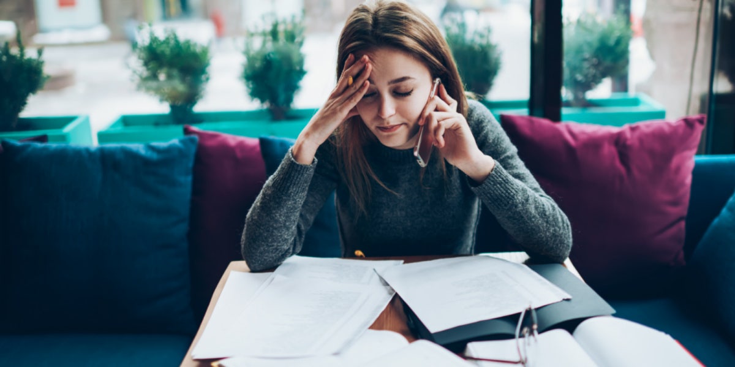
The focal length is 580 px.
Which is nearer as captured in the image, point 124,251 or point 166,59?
point 124,251

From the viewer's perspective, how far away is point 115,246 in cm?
153

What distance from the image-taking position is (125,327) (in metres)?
1.54

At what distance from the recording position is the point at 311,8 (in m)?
2.12

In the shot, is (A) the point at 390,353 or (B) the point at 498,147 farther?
(B) the point at 498,147

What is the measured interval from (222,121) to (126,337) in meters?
0.95

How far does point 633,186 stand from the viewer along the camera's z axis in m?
1.55

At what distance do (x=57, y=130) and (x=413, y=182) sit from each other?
4.53ft

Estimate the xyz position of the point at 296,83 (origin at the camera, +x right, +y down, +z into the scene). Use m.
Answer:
(-0.26, -0.37, 2.14)

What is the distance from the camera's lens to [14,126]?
2143 millimetres

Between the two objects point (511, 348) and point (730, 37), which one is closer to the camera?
point (511, 348)

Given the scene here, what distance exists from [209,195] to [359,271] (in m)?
0.68

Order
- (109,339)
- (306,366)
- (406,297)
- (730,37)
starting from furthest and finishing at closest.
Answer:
(730,37)
(109,339)
(406,297)
(306,366)

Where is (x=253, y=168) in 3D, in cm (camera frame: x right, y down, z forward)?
(-32, -4, 164)

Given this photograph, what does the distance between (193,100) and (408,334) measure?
1.54m

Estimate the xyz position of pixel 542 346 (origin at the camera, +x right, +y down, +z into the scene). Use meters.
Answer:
(0.25, 0.23, 0.81)

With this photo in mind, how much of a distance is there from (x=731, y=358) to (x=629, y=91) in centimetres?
122

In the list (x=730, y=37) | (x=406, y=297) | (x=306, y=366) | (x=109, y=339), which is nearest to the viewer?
(x=306, y=366)

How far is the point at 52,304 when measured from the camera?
1527 millimetres

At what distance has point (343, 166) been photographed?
1377 millimetres

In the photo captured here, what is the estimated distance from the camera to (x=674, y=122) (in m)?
1.62

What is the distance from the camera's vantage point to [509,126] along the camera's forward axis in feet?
5.53

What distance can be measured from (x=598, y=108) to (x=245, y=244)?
5.11ft
